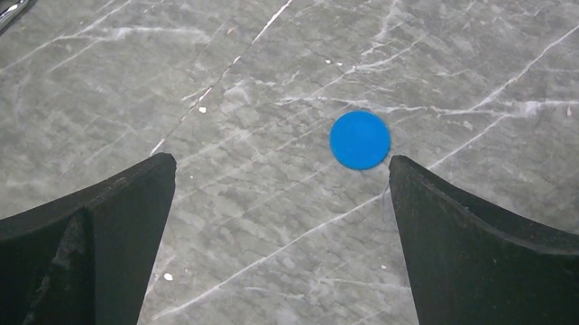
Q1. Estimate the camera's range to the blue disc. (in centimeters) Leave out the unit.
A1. 33.0

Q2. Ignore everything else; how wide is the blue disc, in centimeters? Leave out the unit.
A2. 5.0

